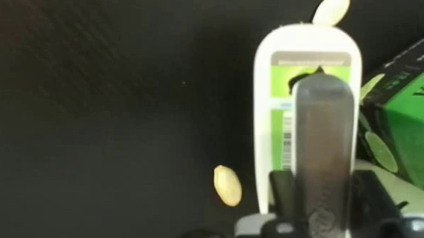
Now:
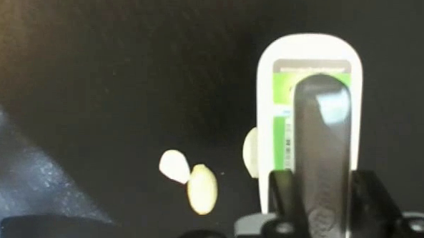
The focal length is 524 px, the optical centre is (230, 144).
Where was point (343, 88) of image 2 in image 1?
moved
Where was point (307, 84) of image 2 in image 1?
moved
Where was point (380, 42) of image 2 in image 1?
out of view
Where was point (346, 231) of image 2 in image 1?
moved
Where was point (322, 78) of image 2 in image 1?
moved
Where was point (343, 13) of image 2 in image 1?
out of view
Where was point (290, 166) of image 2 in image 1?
moved
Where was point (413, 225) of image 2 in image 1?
on the gripper
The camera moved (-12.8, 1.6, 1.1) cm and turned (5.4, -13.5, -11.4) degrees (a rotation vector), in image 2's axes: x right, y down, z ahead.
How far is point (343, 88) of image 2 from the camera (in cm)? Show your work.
In image 1: it moved, so can't triangulate
Estimated depth ~ 16.1 cm
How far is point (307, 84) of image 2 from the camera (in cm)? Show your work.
In image 1: it moved, so can't triangulate
Estimated depth ~ 16.1 cm
